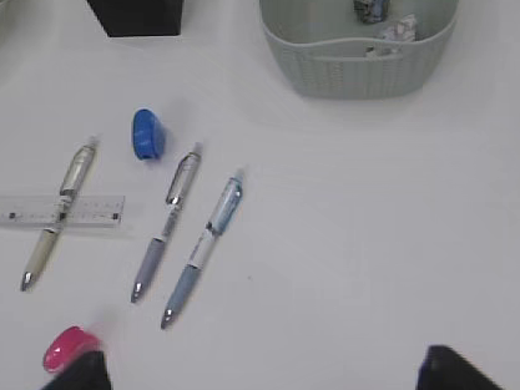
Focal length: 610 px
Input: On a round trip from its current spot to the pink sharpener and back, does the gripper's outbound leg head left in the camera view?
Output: Yes.
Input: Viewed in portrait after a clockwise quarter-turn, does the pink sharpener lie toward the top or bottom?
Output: Top.
